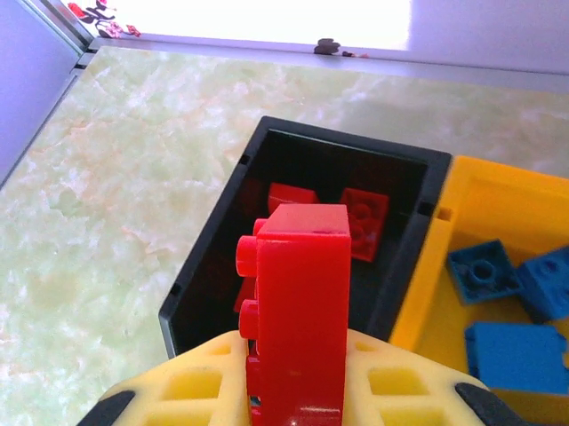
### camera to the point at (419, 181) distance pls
199 mm

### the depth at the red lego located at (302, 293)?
70 mm

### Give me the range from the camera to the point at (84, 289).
318 mm

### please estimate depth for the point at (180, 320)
202 mm

